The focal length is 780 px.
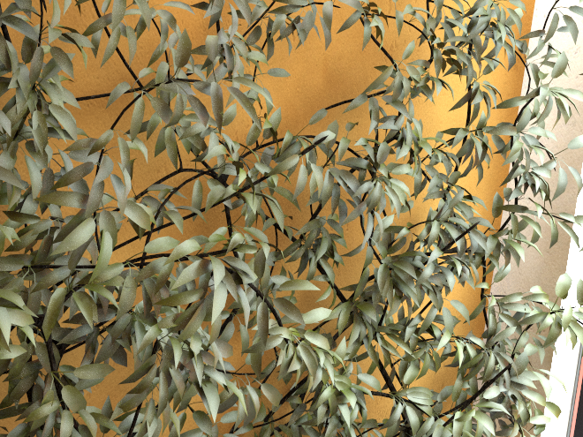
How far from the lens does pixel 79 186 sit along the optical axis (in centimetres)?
146

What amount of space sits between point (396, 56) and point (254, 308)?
0.81 meters

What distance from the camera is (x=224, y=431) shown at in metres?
1.91

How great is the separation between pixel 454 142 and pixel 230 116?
643mm

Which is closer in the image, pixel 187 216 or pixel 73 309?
pixel 73 309

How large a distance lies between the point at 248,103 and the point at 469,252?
94 cm

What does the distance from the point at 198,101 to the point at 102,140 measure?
0.52 ft

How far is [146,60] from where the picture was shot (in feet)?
5.55

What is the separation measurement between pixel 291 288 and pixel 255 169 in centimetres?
41

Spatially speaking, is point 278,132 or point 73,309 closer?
point 73,309

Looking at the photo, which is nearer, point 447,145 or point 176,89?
point 176,89

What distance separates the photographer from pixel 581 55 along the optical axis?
2.23 metres

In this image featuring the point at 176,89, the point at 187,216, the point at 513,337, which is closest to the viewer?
the point at 176,89

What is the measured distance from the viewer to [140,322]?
1.40m

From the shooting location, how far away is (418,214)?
220 centimetres

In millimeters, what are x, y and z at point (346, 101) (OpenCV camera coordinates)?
(129, -273, 1827)

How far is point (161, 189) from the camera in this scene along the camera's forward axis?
149cm

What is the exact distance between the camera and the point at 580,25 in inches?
88.2

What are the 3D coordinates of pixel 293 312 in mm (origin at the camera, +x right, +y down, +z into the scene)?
(3, 158, 1333)

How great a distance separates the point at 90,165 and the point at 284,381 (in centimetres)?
86

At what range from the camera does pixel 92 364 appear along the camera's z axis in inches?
49.0

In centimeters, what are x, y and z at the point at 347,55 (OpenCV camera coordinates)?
(14, -42, 200)

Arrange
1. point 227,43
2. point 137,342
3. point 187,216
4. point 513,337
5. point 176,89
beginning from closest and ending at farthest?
point 176,89 < point 137,342 < point 187,216 < point 227,43 < point 513,337
